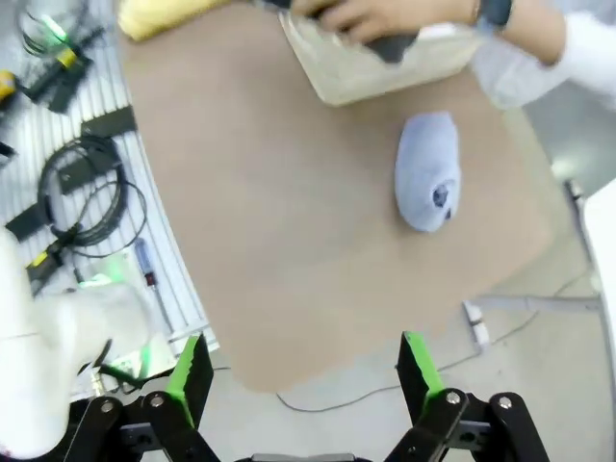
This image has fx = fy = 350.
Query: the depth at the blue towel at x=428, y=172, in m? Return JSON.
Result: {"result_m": 0.429}
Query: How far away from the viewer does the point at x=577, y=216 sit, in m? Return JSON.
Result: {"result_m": 1.554}
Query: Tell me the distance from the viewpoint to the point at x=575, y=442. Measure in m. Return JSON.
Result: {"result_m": 1.427}
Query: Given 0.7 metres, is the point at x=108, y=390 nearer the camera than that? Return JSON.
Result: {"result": true}
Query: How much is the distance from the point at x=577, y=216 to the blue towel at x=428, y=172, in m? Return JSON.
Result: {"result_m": 1.762}
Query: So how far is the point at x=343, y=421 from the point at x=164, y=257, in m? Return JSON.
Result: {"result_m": 1.097}
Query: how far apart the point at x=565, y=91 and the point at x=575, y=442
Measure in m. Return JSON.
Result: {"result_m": 2.216}
